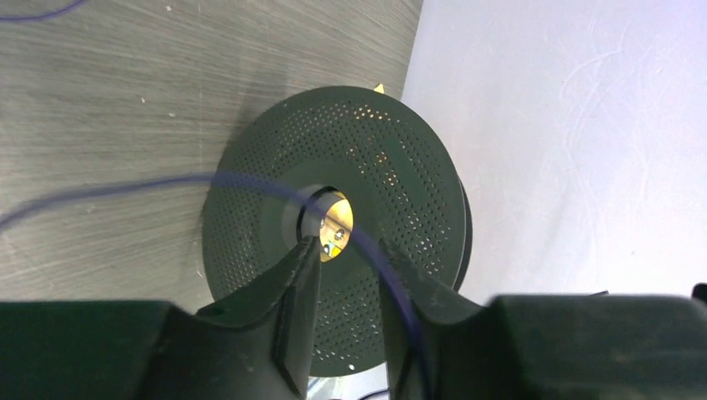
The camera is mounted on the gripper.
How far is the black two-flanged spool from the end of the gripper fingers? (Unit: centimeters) About 11.9 centimeters.
